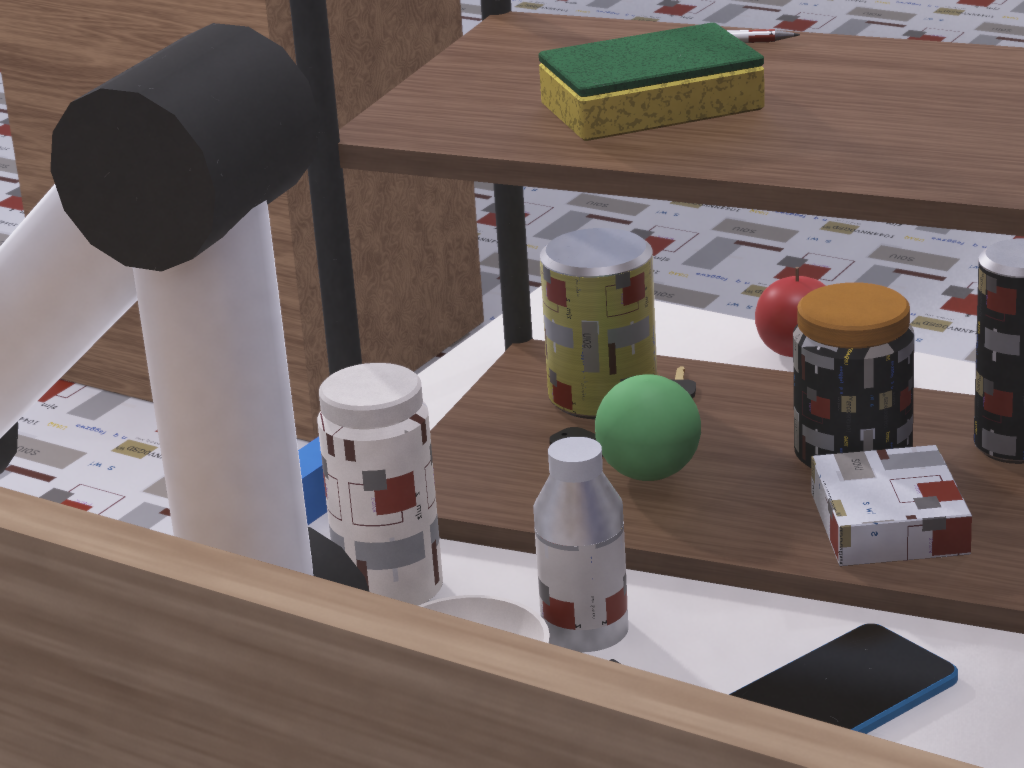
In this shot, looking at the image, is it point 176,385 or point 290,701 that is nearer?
point 290,701

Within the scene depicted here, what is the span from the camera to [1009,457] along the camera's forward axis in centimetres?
148.6

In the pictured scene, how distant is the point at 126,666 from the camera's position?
73.6 centimetres

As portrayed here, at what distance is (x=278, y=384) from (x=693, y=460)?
56.8 cm

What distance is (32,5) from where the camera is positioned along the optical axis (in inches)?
132.42

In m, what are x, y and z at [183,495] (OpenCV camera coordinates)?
(-0.139, 0.047, 1.010)

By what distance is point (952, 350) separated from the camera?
3.566 meters

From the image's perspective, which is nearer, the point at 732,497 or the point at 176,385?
the point at 176,385

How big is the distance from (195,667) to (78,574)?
0.048 metres

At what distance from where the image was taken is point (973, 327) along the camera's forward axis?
3633 mm

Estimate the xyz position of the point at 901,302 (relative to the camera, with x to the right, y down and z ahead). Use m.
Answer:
(0.239, -0.050, 1.464)

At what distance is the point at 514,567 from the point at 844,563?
0.200 m

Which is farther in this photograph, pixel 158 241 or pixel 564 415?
pixel 564 415

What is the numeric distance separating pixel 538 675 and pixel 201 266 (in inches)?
14.11

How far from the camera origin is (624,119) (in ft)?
4.473

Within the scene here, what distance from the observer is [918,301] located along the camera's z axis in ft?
12.234

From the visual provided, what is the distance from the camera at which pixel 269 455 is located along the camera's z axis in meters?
1.003

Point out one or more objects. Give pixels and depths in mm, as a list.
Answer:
- ball [648,427]: 1461 mm
- jar [381,478]: 1357 mm
